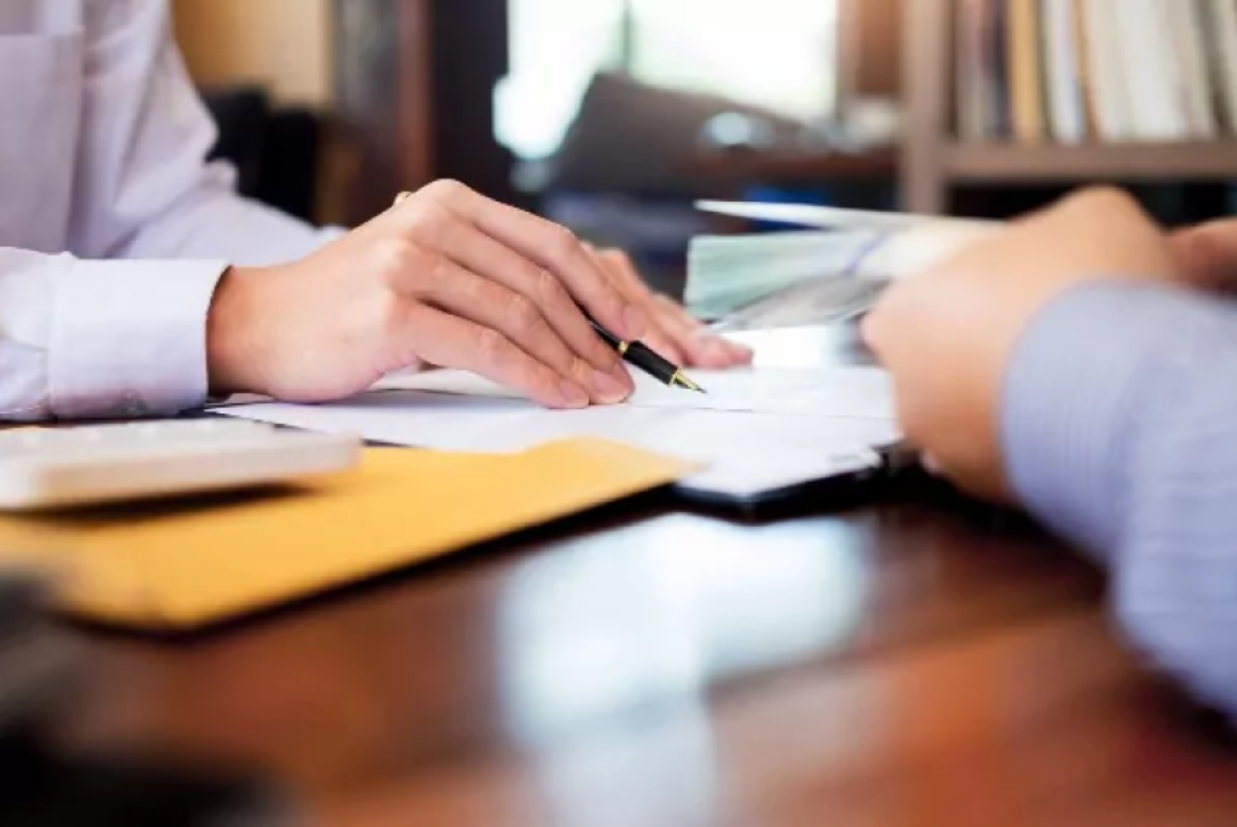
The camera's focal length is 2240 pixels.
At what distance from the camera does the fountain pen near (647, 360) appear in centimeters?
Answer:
95.8
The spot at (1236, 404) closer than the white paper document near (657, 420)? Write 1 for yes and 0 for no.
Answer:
1
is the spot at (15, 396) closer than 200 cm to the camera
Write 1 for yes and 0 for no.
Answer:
1
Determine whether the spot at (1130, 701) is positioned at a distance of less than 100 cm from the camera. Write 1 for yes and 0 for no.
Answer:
1
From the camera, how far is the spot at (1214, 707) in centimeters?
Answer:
56.2
